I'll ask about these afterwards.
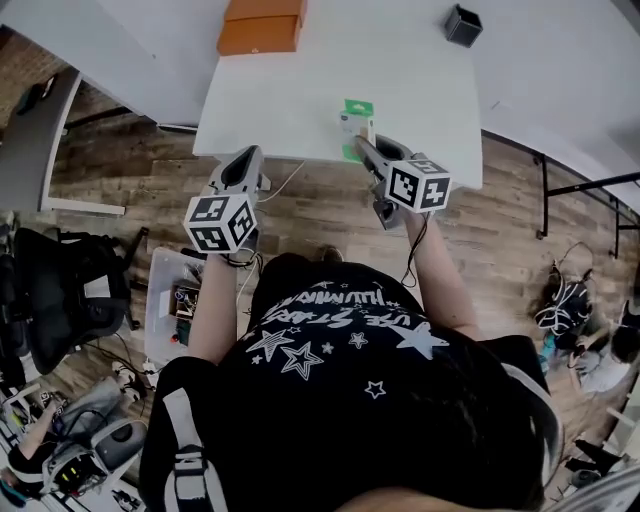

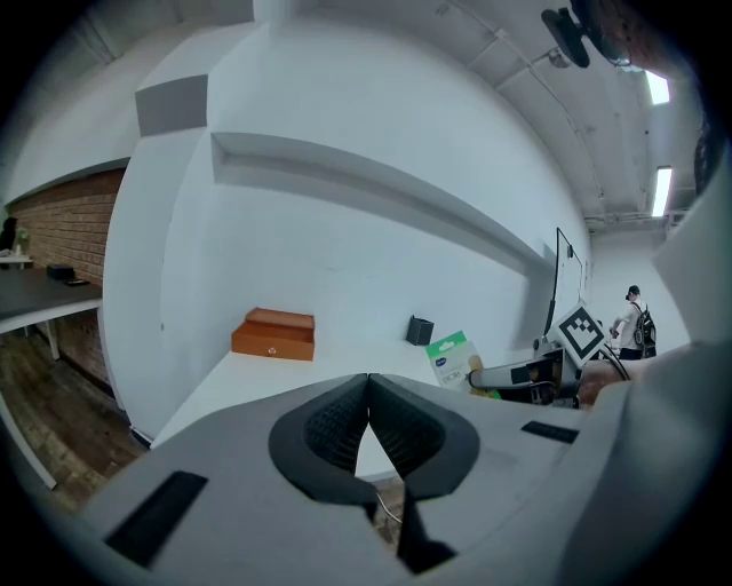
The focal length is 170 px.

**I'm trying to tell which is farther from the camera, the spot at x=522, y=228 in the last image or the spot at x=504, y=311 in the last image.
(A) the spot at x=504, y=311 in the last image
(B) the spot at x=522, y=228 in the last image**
A

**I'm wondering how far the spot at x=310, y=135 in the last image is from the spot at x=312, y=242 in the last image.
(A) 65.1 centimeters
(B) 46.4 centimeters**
B

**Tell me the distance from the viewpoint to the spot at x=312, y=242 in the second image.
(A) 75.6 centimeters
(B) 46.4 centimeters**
A

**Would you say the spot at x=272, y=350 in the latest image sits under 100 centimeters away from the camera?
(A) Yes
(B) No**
A

